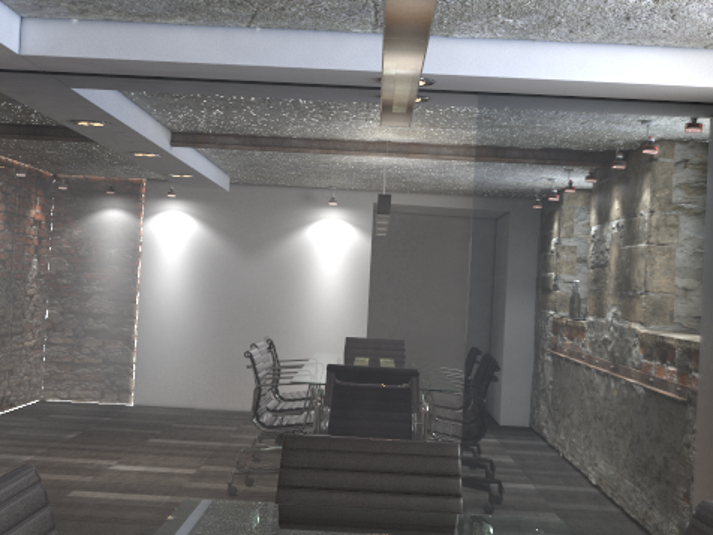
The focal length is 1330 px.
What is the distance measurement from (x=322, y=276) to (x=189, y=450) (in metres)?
0.85

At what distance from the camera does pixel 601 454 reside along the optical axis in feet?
16.8

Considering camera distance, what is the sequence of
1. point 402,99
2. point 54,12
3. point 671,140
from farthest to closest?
point 671,140 → point 54,12 → point 402,99

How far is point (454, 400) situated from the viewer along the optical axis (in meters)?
5.16

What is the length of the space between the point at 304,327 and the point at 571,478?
118 centimetres

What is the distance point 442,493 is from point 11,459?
2.31 meters

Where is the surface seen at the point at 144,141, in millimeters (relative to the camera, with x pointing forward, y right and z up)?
(5184, -830, 493)

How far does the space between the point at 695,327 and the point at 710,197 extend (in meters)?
0.50

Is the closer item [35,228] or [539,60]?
[539,60]

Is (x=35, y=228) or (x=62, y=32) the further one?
(x=35, y=228)

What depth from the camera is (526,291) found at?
5.13 metres

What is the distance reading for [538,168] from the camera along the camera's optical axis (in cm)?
514

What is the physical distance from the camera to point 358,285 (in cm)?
516

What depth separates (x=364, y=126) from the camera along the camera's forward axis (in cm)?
517

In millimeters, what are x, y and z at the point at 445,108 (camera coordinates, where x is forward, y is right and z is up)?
(5171, 347, 619)

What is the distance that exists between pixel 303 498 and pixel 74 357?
6.48 ft

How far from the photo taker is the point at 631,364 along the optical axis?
5121 mm

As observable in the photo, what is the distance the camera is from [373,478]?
3493mm

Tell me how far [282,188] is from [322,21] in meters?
0.80

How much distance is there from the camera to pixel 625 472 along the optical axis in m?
5.12

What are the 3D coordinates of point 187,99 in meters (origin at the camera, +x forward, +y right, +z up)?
(5.19, -0.66, 0.66)

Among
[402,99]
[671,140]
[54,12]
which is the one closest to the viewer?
[402,99]

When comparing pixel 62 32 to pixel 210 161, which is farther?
pixel 210 161
